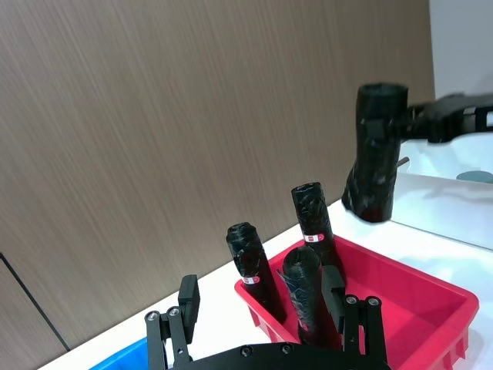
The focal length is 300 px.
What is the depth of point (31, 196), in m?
0.45
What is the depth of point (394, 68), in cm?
72.9
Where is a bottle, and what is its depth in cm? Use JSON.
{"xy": [243, 242], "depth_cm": 38.3}
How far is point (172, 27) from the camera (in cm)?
49.3
